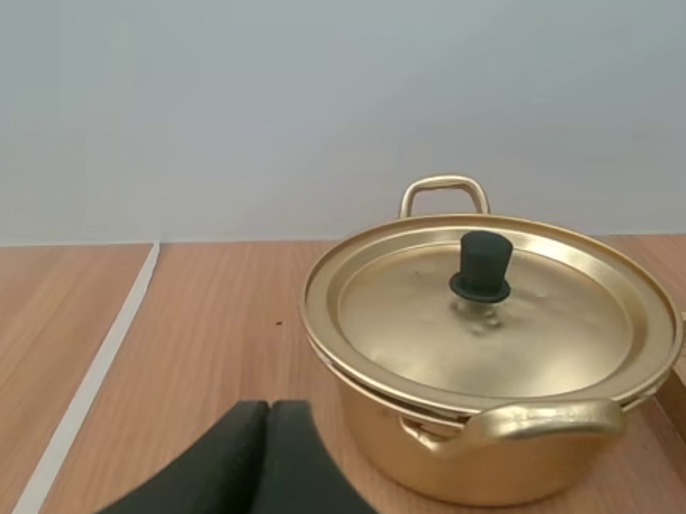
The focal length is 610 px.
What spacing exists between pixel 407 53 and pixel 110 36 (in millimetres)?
206

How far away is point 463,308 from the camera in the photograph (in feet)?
0.898

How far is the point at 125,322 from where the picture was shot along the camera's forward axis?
405 millimetres

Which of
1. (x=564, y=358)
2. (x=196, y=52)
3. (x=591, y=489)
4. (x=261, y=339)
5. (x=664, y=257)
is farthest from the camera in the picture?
(x=664, y=257)

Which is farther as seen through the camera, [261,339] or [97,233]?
[97,233]

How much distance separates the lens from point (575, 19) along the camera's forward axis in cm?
42.5

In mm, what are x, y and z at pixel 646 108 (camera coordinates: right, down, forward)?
(224, -109, 454)

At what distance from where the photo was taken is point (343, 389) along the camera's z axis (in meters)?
0.273

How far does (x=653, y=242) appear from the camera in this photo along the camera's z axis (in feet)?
1.647

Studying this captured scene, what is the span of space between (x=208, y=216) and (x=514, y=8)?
27.3 cm

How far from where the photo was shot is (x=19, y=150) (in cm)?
46.6

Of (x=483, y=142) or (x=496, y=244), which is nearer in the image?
(x=496, y=244)

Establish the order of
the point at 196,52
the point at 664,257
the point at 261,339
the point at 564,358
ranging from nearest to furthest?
the point at 564,358
the point at 261,339
the point at 196,52
the point at 664,257

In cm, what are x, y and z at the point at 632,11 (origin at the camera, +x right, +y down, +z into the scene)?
(19.7, -16.7, 42.3)

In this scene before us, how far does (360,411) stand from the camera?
10.45 inches

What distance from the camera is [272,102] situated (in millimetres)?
451

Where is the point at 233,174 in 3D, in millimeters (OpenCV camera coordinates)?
(-85, -64, 478)

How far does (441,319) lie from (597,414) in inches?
3.51

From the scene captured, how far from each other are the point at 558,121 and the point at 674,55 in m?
0.088

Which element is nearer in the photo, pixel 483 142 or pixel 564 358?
pixel 564 358

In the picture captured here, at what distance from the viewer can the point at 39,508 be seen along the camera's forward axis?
270 mm

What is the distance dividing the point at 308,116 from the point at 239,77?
0.184 feet

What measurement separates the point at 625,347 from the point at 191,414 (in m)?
0.219
